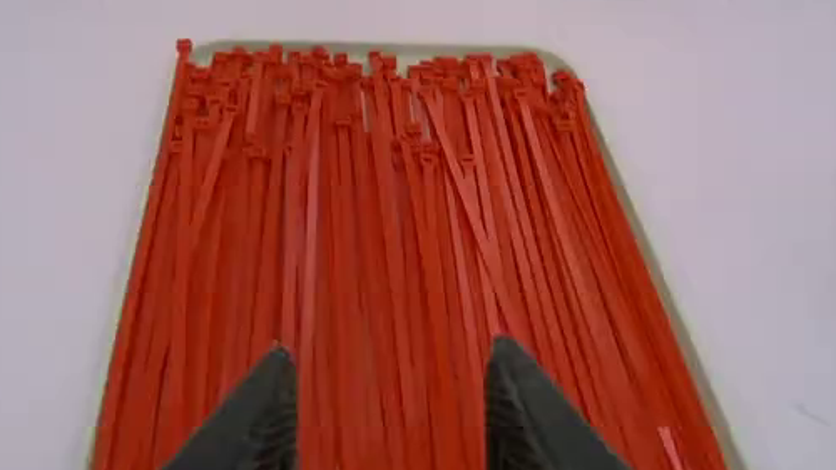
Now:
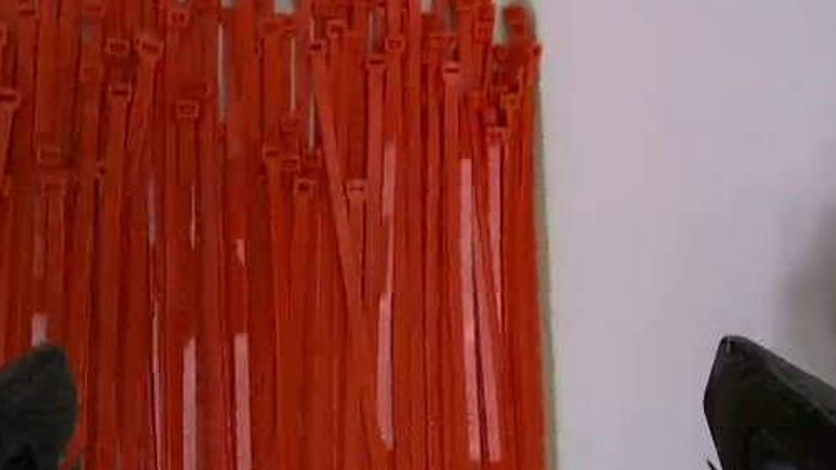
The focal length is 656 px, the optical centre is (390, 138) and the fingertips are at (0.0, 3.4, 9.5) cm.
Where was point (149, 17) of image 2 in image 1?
[317, 80]
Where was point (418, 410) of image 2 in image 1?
[540, 281]
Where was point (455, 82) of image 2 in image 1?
[526, 101]
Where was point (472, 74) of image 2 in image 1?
[537, 100]
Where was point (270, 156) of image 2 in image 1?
[403, 139]
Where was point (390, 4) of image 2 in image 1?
[472, 69]
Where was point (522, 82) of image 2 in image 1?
[575, 102]
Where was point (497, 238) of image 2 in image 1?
[583, 188]
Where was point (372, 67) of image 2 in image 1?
[465, 98]
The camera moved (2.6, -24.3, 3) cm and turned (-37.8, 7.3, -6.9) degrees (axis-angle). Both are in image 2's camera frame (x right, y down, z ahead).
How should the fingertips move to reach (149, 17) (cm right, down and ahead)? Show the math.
Same point in image 1: (317, 80)
Lens distortion: small
Without the rotation = (317, 80) rotated by (37.8, -7.3, 6.9) degrees = (228, -501)
Disparity in y = -501 - 17 = -518 px
Pixels from centre = -501 - 138 = -639 px
Depth = (focal length * move down - pixels from centre * move ahead) / disparity = (656 * (-24.3) - (-639) * 3) / (-518) = (-15940.8 - (-1917)) / (-518) = -14023.8 / (-518) = 27.1 cm
Right of the camera = (x - centre x) * depth / focal length = (149 - 390) * 27.1 / 656 = -10.0 cm
Down from the camera = (y - centre y) * depth / focal length = (17 - 138) * 27.1 / 656 = -5.0 cm
From the fingertips = (right, down, depth) - fingertips = (-10.0, -5.0, 27.1) - (0.0, 3.4, 9.5) = (-10.0, -8.4, 17.6) cm
Would the fingertips close on that exact spot? no
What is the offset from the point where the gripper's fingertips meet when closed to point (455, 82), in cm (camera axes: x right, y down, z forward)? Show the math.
Same point in image 1: (526, 101)
Lens distortion: small
Without the rotation = (526, 101) rotated by (37.8, -7.3, 6.9) degrees = (502, -405)
Disparity in y = -405 - 82 = -487 px
Pixels from centre = -405 - 138 = -543 px
Depth = (focal length * move down - pixels from centre * move ahead) / disparity = (656 * (-24.3) - (-543) * 3) / (-487) = (-15940.8 - (-1629)) / (-487) = -14311.8 / (-487) = 29.4 cm
Right of the camera = (x - centre x) * depth / focal length = (455 - 390) * 29.4 / 656 = 2.9 cm
Down from the camera = (y - centre y) * depth / focal length = (82 - 138) * 29.4 / 656 = -2.5 cm
From the fingertips = (right, down, depth) - fingertips = (2.9, -2.5, 29.4) - (0.0, 3.4, 9.5) = (2.9, -5.9, 19.9) cm
Would the fingertips close on that exact spot? no
